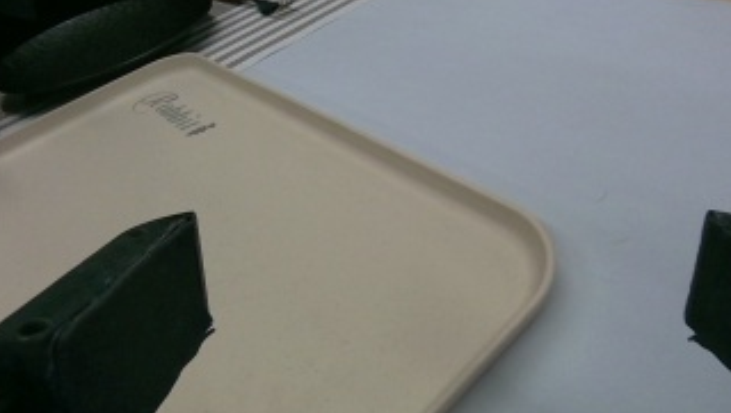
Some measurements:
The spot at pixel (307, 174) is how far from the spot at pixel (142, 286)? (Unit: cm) around 19.4 centimeters
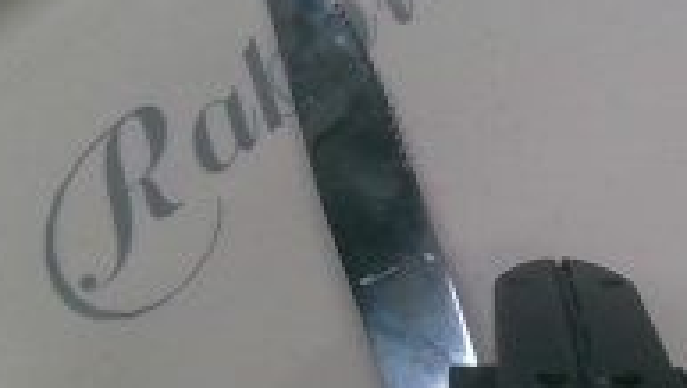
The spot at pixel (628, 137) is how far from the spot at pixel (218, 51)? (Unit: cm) around 7.2 centimeters
